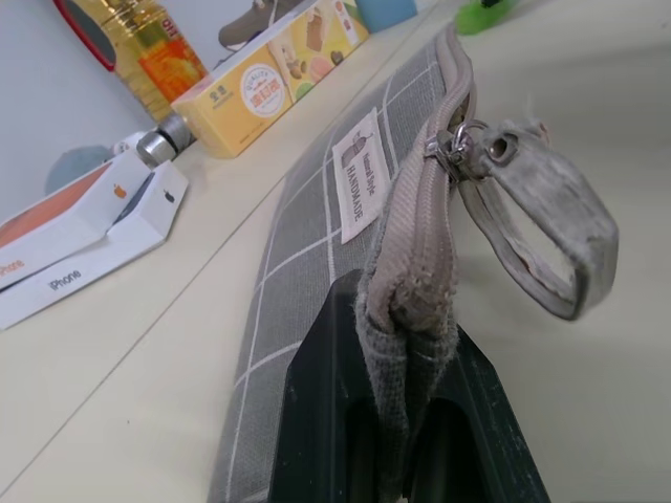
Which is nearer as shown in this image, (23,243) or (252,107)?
(23,243)

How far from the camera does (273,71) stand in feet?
1.285

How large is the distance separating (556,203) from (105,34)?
583 mm

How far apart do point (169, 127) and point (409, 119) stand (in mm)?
413

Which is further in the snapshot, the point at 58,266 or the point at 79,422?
the point at 58,266

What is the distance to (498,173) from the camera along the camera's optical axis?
7.1cm

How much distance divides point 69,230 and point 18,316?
0.371 ft

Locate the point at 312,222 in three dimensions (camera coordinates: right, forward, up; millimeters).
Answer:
(-8, 156, 11)

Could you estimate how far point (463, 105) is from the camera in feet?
0.336

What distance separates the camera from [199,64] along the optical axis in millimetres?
543

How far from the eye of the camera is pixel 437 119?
0.091m

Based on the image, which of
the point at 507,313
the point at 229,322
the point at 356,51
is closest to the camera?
the point at 507,313

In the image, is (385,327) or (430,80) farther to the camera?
(430,80)

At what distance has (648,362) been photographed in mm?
94

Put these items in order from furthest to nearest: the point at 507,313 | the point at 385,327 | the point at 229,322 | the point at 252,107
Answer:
the point at 252,107 → the point at 229,322 → the point at 507,313 → the point at 385,327

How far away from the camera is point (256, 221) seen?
0.265 meters

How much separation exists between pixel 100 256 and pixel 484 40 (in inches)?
12.93

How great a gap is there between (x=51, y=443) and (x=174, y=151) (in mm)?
355

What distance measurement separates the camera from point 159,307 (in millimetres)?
246

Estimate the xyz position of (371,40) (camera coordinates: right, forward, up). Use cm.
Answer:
(4.0, 45.3, 23.4)

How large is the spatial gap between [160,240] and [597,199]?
308 millimetres

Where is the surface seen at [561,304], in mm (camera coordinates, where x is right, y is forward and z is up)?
(49, 89, -11)

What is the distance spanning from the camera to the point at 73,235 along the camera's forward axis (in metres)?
0.305
